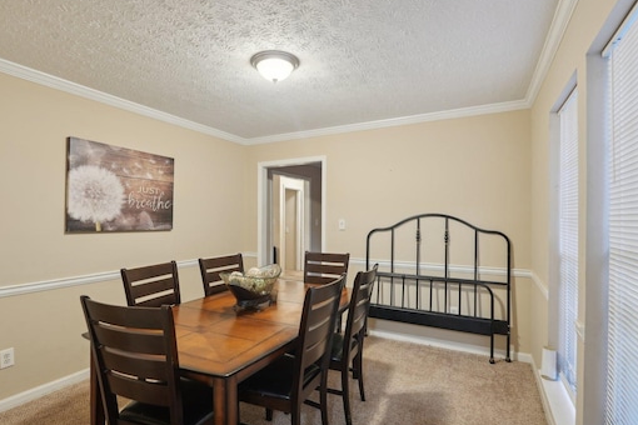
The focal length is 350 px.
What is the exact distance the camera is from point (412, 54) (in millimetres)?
2295

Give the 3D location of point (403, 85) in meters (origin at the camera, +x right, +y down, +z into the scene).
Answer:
(0.66, -1.01, 2.85)

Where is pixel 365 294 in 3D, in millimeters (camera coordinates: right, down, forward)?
(291, 520, 2279)

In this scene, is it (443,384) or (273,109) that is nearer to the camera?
(443,384)

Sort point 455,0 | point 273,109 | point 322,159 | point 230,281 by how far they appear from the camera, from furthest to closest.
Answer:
point 322,159 → point 273,109 → point 230,281 → point 455,0

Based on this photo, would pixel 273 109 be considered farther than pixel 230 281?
Yes

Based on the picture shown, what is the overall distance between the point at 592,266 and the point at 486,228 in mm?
1962

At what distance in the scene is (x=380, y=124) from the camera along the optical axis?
387cm

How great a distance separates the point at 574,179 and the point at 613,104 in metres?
0.67

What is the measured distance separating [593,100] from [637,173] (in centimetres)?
47

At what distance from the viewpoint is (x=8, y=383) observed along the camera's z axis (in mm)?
2301

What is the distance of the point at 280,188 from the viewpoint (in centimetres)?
613

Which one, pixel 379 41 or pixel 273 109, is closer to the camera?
pixel 379 41

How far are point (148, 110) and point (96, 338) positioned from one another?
8.22 ft

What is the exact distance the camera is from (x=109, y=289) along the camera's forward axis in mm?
2974

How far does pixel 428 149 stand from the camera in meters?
3.67

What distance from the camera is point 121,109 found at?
10.1ft

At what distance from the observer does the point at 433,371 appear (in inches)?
118

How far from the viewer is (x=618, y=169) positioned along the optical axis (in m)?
1.43

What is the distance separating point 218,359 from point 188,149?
2.89 meters

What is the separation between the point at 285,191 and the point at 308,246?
129 cm

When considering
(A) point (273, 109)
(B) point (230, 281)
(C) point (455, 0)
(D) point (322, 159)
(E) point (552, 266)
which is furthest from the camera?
(D) point (322, 159)

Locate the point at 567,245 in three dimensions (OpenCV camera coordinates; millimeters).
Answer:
(1516, 202, 2265)
